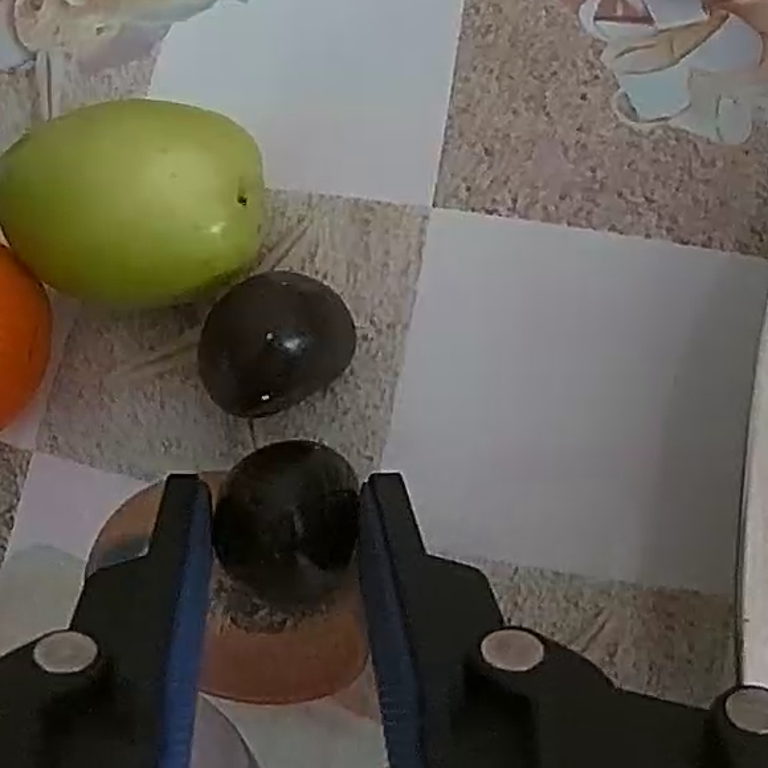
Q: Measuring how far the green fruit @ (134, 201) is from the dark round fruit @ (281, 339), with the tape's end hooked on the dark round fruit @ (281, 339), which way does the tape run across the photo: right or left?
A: Left.
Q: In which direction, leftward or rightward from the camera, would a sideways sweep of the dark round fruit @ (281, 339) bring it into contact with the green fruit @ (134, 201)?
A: Leftward.
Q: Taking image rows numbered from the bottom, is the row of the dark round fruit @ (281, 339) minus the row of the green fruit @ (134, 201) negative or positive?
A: Negative.
